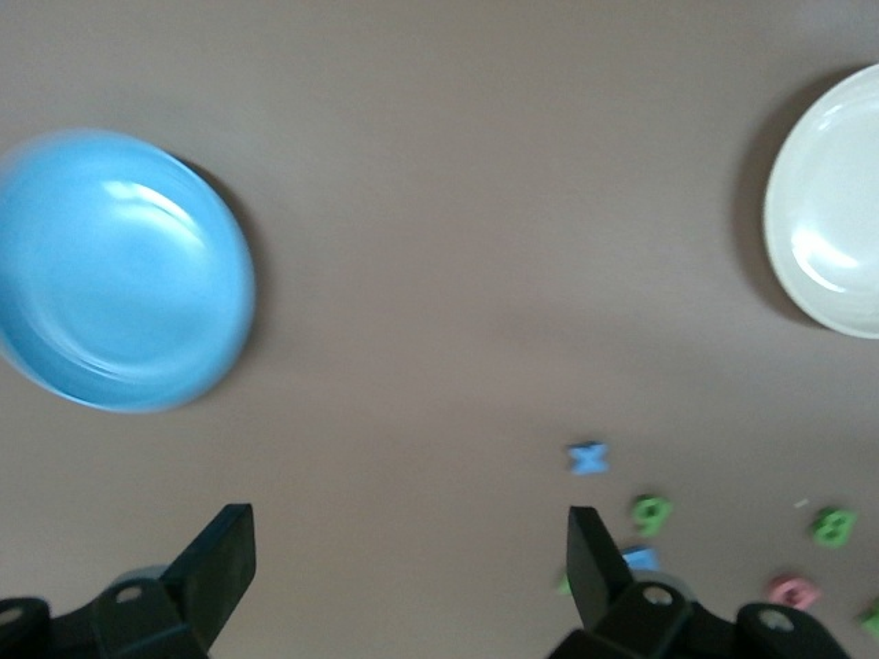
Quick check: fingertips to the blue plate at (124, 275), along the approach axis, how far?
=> 25.1 cm ahead.
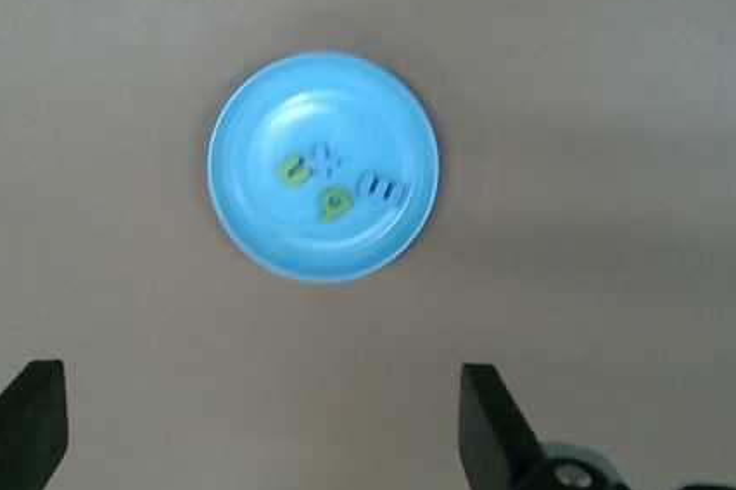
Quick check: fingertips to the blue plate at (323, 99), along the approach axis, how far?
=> 43.5 cm ahead.
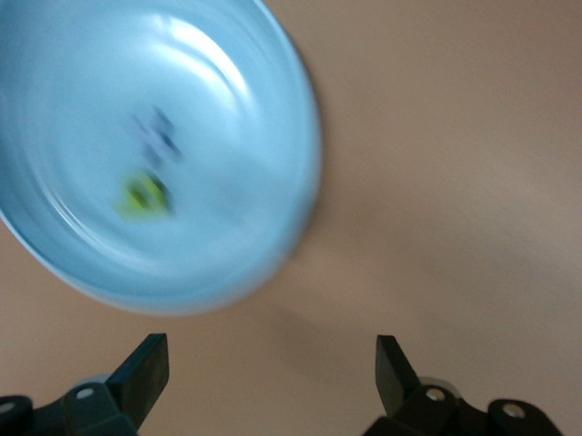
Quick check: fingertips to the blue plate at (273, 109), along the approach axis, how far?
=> 3.9 cm ahead.
